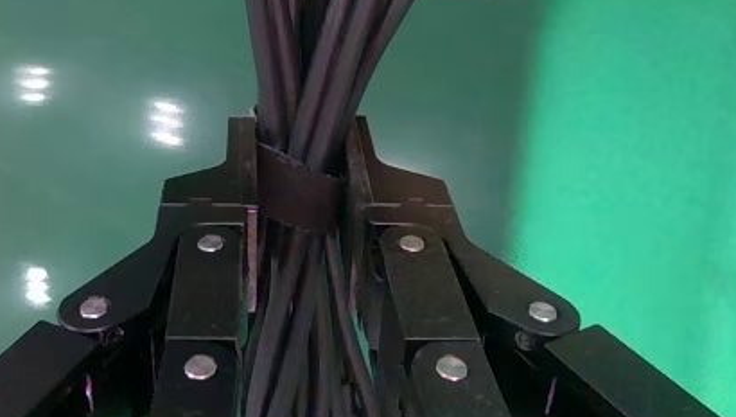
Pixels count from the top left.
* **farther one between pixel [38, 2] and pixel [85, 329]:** Pixel [38, 2].
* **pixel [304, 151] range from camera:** 5.9 inches.
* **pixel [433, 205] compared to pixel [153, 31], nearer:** Pixel [433, 205].
